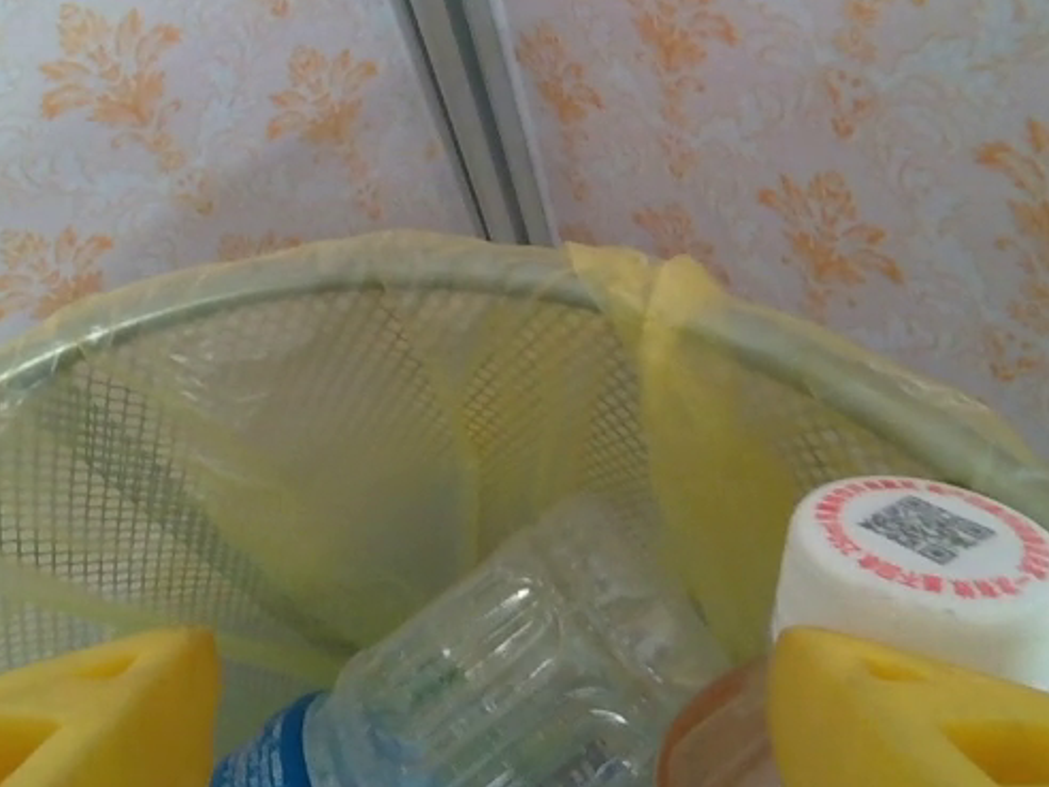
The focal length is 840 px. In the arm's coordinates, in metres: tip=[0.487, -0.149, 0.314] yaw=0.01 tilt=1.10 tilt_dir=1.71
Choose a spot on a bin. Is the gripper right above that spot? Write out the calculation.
Bin: at (340, 276)
Where the gripper would land: (586, 766)
Gap right in the image ~ -0.030 m
Gap up in the image ~ 0.072 m
Image right, in the arm's axes = (cos(yaw), sin(yaw)) = (cos(0.01), sin(0.01)) = (1.000, 0.010)
Image up, in the arm's axes = (-sin(yaw), cos(yaw)) = (-0.010, 1.000)
Move = gap right * image right + gap up * image up = -0.030 * (1.000, 0.010) + 0.072 * (-0.010, 1.000) = (-0.031, 0.072) m
Target = tip + move = (0.487, -0.149) + (-0.031, 0.072) = (0.456, -0.077) m
Distance to move = sqrt((-0.031)**2 + 0.072**2) = 0.078 m
Lined up (within 0.02 m)? 0.078 >= 0.02, so no
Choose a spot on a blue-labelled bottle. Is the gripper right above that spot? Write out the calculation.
Blue-labelled bottle: at (487, 724)
Where the gripper would land: (586, 766)
Gap right in the image ~ -0.017 m
Gap up in the image ~ 0.007 m
Image right, in the arm's axes = (cos(yaw), sin(yaw)) = (cos(0.01), sin(0.01)) = (1.000, 0.010)
Image up, in the arm's axes = (-sin(yaw), cos(yaw)) = (-0.010, 1.000)
Move = gap right * image right + gap up * image up = -0.017 * (1.000, 0.010) + 0.007 * (-0.010, 1.000) = (-0.017, 0.007) m
Target = tip + move = (0.487, -0.149) + (-0.017, 0.007) = (0.470, -0.142) m
Distance to move = sqrt((-0.017)**2 + 0.007**2) = 0.018 m
Lined up (within 0.02 m)? 0.018 < 0.02, so yes
